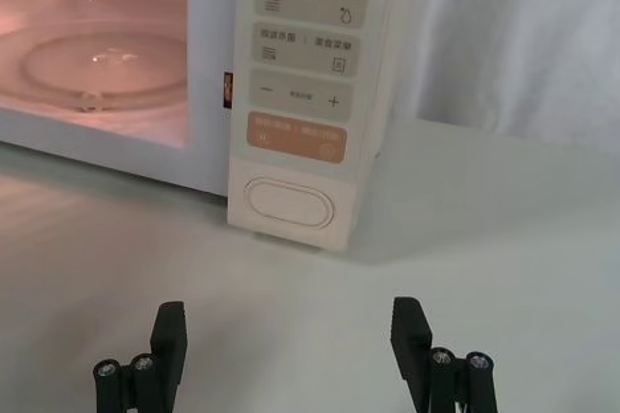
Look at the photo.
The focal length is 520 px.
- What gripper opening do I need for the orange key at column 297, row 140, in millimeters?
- I'd put it at 21 mm.
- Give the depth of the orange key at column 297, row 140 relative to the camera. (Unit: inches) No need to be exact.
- I'd estimate 12 in.
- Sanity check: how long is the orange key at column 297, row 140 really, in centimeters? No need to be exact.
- Somewhere around 6 cm.
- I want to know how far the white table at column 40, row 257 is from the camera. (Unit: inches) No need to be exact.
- Close to 13 in.
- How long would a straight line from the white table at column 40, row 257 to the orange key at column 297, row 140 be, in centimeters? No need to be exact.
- Roughly 18 cm in a straight line.
